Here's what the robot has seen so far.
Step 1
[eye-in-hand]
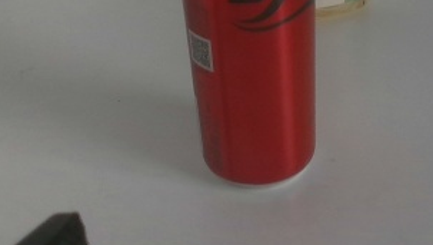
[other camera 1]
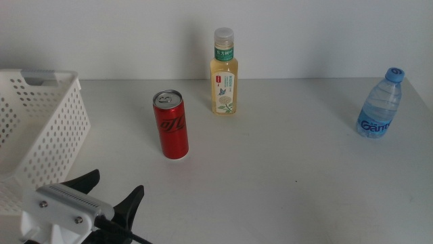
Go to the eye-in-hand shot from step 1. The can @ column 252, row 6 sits 246 mm from the camera.
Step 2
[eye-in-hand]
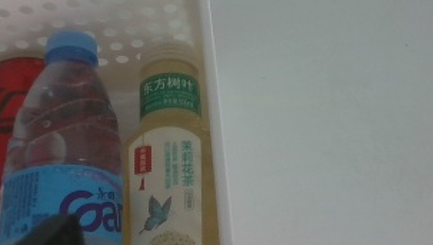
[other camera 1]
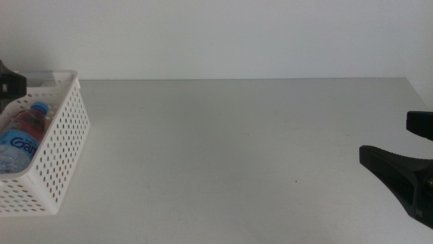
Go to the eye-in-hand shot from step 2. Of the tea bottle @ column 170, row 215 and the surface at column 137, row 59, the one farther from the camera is the surface at column 137, row 59.
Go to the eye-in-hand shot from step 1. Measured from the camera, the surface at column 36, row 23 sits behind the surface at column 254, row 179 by 163 mm.
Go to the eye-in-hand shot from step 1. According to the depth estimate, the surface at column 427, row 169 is 309 mm from the camera.
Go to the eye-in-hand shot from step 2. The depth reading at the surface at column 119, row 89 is 486 mm.
